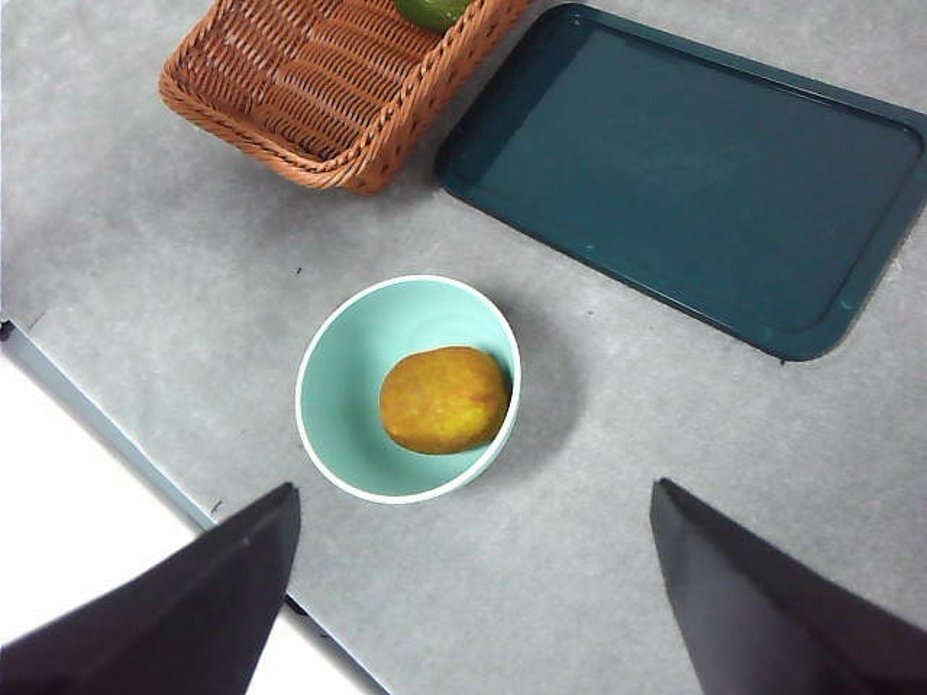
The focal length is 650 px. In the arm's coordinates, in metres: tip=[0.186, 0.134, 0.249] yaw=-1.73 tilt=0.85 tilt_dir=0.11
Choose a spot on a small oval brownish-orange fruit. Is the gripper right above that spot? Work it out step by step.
Small oval brownish-orange fruit: pixel (443, 400)
Where the gripper would land: (606, 598)
Offset right in the picture ≈ -0.069 m
Offset up in the picture ≈ 0.090 m
Picture right, in the arm's axes = (cos(yaw), sin(yaw)) = (cos(-1.73), sin(-1.73)) = (-0.159, -0.987)
Picture up, in the arm's axes = (-sin(yaw), cos(yaw)) = (0.987, -0.159)
Move = offset right × picture right + offset up × picture up = -0.069 × (-0.159, -0.987) + 0.090 × (0.987, -0.159) = (0.100, 0.054) m
Goal = tip + move = (0.186, 0.134) + (0.100, 0.054) = (0.286, 0.188) m
Length of the move = √(0.100² + 0.054²) = 0.114 m
Lined up (within 0.02 m)? 0.114 ≥ 0.02, so no
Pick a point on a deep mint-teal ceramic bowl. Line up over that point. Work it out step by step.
Deep mint-teal ceramic bowl: pixel (341, 384)
Where the gripper would land: (606, 598)
Offset right in the picture ≈ -0.128 m
Offset up in the picture ≈ 0.106 m
Picture right, in the arm's axes = (cos(yaw), sin(yaw)) = (cos(-1.73), sin(-1.73)) = (-0.159, -0.987)
Picture up, in the arm's axes = (-sin(yaw), cos(yaw)) = (0.987, -0.159)
Move = offset right × picture right + offset up × picture up = -0.128 × (-0.159, -0.987) + 0.106 × (0.987, -0.159) = (0.125, 0.109) m
Goal = tip + move = (0.186, 0.134) + (0.125, 0.109) = (0.311, 0.243) m
Length of the move = √(0.125² + 0.109²) = 0.166 m
Lined up before moving (within 0.02 m)? 0.166 ≥ 0.02, so no
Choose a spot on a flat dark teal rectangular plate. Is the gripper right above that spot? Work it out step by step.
Flat dark teal rectangular plate: pixel (697, 190)
Where the gripper would land: (606, 598)
Offset right in the picture ≈ 0.071 m
Offset up in the picture ≈ 0.222 m
Picture right, in the arm's axes = (cos(yaw), sin(yaw)) = (cos(-1.73), sin(-1.73)) = (-0.159, -0.987)
Picture up, in the arm's axes = (-sin(yaw), cos(yaw)) = (0.987, -0.159)
Move = offset right × picture right + offset up × picture up = 0.071 × (-0.159, -0.987) + 0.222 × (0.987, -0.159) = (0.208, -0.105) m
Goal = tip + move = (0.186, 0.134) + (0.208, -0.105) = (0.394, 0.029) m
Length of the move = √(0.208² + (-0.105)²) = 0.233 m
Lined up (within 0.02 m)? 0.233 ≥ 0.02, so no
